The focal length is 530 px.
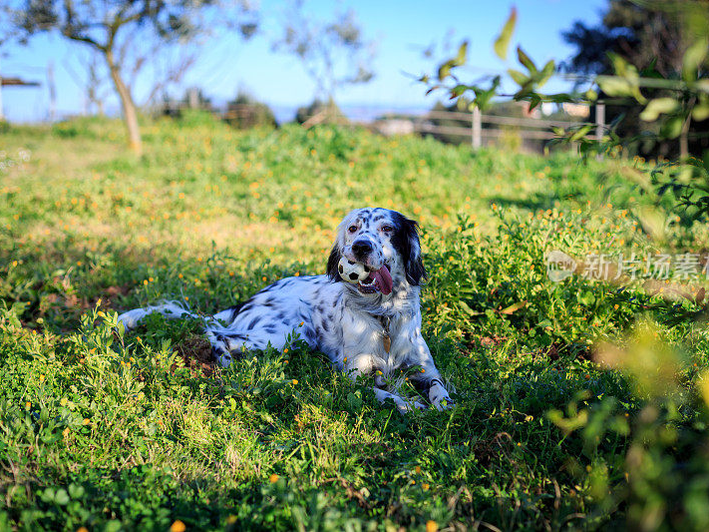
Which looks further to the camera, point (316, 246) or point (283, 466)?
point (316, 246)

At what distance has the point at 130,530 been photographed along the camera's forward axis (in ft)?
5.73

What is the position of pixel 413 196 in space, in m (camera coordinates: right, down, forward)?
(0.85, -1.00, 7.58)

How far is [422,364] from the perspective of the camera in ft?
10.3

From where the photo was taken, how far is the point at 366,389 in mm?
2855

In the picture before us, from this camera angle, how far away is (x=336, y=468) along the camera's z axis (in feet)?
7.32

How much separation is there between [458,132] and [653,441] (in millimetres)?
16611

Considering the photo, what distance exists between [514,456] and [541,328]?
1614 mm

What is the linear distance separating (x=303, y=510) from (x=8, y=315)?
8.59ft

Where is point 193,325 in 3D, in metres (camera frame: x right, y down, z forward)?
(-1.10, 0.41, 3.68)

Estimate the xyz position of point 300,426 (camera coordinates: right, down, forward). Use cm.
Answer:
(-26, 77, 255)

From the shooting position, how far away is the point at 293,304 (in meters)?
3.70

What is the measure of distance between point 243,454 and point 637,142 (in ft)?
6.42

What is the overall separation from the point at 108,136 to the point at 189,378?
54.1ft

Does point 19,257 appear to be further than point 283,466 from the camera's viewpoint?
Yes

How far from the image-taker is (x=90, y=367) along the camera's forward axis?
284 cm

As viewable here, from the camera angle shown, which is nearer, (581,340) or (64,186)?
(581,340)

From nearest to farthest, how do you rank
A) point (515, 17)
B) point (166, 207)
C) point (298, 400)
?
point (515, 17)
point (298, 400)
point (166, 207)

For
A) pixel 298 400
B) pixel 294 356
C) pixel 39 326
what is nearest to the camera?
pixel 298 400

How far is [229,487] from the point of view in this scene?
2.10 meters

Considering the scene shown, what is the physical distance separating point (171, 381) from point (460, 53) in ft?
7.56

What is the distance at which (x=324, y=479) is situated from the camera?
2155mm

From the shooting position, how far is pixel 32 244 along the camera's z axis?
5.49m
